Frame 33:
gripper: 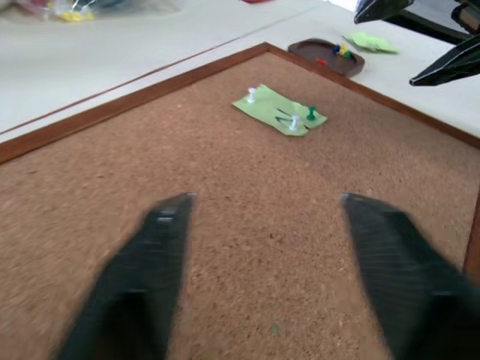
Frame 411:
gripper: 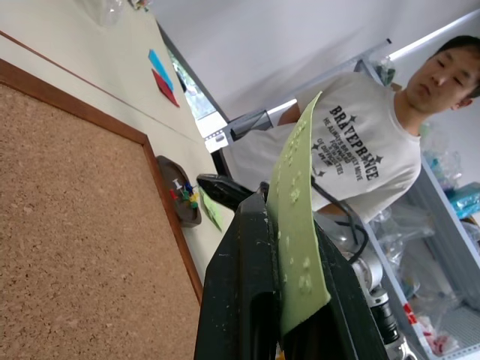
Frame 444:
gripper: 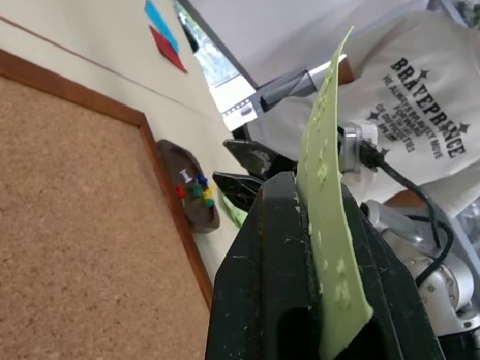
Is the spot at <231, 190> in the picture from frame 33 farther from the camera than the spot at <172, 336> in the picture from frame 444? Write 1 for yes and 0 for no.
0
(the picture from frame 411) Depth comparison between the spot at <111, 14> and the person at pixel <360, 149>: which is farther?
The person at pixel <360, 149>.
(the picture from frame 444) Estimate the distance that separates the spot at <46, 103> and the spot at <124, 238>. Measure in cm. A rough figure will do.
9 centimeters.
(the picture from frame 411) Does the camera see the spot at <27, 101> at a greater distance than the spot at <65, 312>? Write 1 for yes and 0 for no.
1
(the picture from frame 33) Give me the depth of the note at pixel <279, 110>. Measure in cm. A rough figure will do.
27 centimeters.
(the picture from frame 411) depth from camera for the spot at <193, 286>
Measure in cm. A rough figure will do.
29 centimeters.
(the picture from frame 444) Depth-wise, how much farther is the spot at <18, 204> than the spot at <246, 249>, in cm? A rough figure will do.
12 centimeters.
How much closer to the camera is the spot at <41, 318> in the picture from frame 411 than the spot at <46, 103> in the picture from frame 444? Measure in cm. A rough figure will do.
11 centimeters.
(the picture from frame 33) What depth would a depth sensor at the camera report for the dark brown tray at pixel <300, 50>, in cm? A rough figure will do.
39 centimeters.
